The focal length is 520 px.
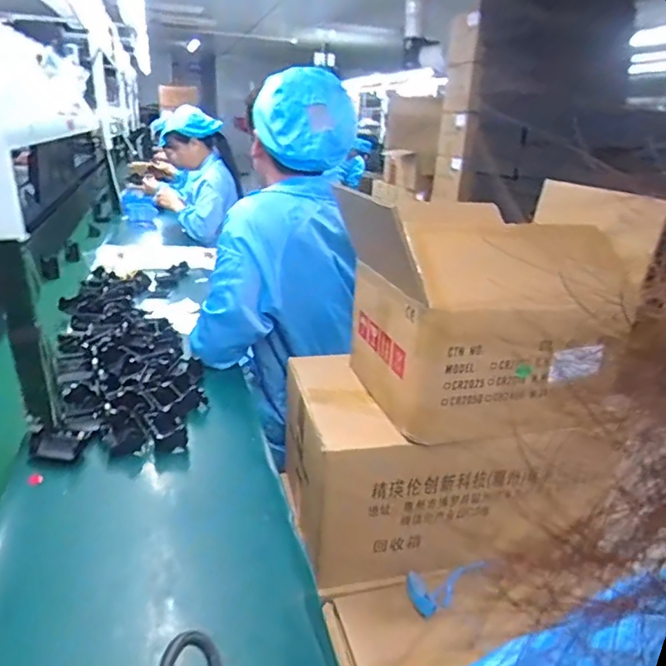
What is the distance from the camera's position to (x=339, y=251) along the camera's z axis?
3.623 ft

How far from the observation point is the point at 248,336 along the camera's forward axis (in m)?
1.06

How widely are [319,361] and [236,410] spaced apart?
178mm

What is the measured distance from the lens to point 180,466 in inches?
30.47

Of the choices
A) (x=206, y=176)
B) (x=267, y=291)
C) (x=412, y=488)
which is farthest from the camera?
(x=206, y=176)

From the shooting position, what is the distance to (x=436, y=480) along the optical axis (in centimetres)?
80.3

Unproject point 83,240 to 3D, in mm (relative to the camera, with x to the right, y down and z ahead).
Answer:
(-1039, -384, 2174)

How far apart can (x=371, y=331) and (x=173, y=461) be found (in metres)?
0.37

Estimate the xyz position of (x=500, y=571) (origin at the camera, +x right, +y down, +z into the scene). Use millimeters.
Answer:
(279, 396, 869)

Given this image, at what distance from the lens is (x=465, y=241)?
763mm

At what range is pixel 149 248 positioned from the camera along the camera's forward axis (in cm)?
226.3

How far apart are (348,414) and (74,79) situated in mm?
2120

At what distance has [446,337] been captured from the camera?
69.2 cm

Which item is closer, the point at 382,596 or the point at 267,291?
the point at 382,596

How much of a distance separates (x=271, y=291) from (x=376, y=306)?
0.904ft

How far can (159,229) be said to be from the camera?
2.32 meters

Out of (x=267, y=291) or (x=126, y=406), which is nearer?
(x=126, y=406)

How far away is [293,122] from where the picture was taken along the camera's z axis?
996 millimetres

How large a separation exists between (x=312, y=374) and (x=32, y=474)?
0.45 m

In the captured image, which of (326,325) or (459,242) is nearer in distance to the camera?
(459,242)

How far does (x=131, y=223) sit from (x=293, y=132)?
5.574ft

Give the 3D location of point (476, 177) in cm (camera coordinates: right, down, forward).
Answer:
(70.1, -75.8, 255.4)

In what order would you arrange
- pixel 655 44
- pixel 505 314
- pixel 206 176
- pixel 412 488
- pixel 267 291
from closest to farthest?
1. pixel 505 314
2. pixel 412 488
3. pixel 267 291
4. pixel 655 44
5. pixel 206 176
